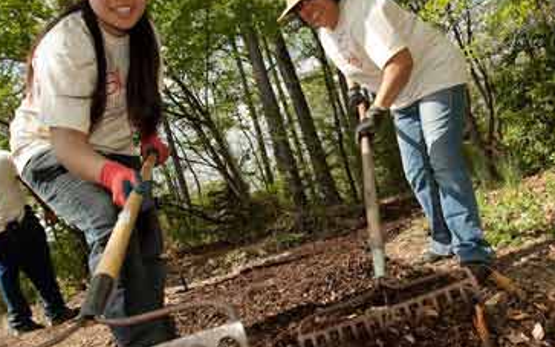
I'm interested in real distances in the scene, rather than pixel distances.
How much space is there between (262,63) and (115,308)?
6930mm

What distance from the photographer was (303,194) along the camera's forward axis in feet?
27.9

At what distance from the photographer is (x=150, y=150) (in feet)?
8.72

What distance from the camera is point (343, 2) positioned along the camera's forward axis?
114 inches

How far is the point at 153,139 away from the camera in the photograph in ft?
8.88

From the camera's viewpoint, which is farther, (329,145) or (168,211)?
(329,145)

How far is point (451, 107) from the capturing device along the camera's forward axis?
2.76 meters

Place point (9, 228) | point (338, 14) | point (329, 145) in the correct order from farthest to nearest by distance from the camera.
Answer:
point (329, 145) > point (9, 228) > point (338, 14)

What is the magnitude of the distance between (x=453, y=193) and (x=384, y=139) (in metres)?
7.27

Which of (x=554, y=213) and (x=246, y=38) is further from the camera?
(x=246, y=38)

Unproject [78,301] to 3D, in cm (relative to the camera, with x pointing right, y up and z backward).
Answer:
(-253, -166, -601)

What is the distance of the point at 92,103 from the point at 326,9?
1.49 m

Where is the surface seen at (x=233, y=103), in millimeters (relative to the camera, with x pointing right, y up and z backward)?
(-1132, 1803, -12600)

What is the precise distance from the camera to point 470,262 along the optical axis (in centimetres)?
263

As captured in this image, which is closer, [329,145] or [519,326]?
[519,326]

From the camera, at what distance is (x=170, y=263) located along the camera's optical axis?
726 cm

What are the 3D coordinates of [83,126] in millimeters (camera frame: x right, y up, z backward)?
(-802, 190, -2024)

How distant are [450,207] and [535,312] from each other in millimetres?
1192

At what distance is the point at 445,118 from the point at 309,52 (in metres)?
11.5

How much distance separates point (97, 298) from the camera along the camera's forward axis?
158cm

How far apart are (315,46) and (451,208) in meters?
10.6

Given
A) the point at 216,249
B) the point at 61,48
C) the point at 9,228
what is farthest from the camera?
the point at 216,249

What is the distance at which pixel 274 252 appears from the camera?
6573 millimetres
